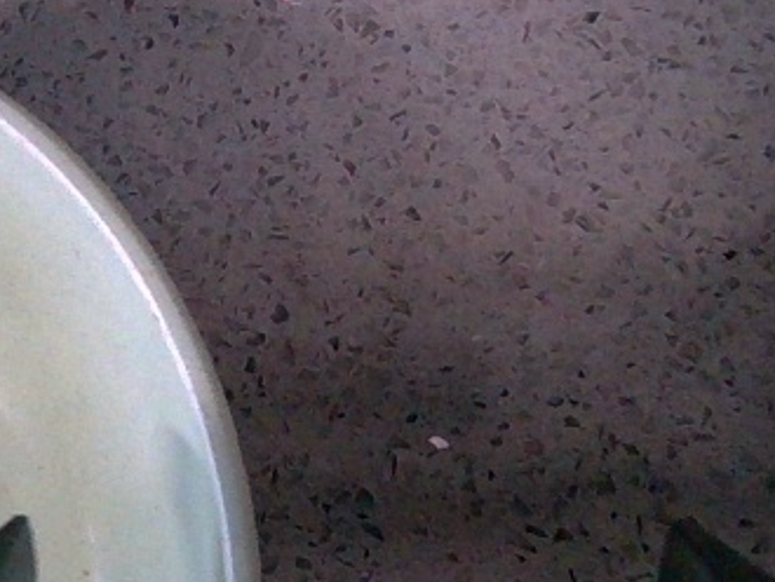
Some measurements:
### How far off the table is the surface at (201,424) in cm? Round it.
6 centimeters

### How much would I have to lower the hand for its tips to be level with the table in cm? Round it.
3 centimeters

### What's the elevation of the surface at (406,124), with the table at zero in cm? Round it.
0 centimeters

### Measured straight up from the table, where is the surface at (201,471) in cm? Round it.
5 centimeters

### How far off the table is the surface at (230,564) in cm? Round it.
6 centimeters

